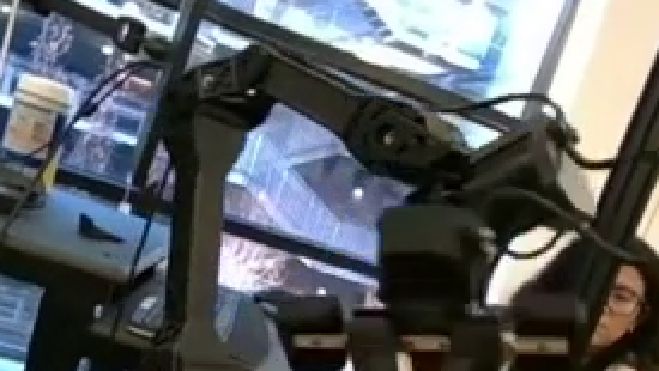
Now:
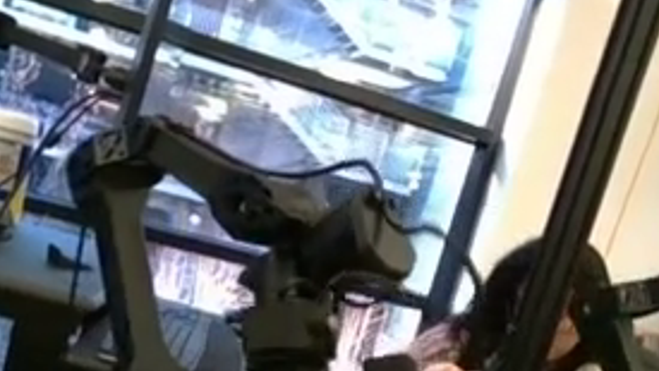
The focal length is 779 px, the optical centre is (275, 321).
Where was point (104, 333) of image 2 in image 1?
[138, 303]
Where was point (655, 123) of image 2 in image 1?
out of view
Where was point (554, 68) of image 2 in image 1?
[594, 59]
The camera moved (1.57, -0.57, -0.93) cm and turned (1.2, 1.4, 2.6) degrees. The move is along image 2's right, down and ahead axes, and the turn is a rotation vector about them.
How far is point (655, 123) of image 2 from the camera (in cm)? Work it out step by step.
Match in image 1: out of view, so can't triangulate
Depth ≈ 321.4 cm
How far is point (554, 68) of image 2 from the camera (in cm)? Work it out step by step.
Match in image 1: (594, 59)
Lens distortion: small
With the camera's turn undone = (594, 59) rotated by (-1.2, -1.4, -2.6) degrees = (558, 66)
Shift in x = 558 - 554 = 4 px, too small to triangulate
Depth ≈ 339.3 cm
